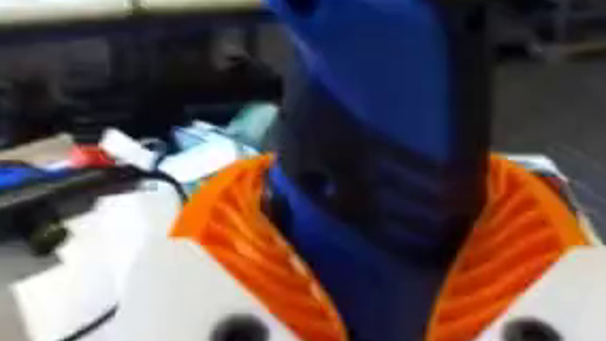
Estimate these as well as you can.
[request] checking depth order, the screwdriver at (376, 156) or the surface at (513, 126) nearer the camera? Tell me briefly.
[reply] It looks like the screwdriver at (376, 156) is nearer.
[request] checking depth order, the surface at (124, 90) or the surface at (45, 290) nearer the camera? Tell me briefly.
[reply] It looks like the surface at (45, 290) is nearer.
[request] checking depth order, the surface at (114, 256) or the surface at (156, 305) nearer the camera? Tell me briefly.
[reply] It looks like the surface at (156, 305) is nearer.
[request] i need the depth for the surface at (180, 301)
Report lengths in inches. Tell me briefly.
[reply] Roughly 4.8 in.
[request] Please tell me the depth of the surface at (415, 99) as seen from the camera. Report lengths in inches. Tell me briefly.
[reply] I'd estimate 5.3 in.
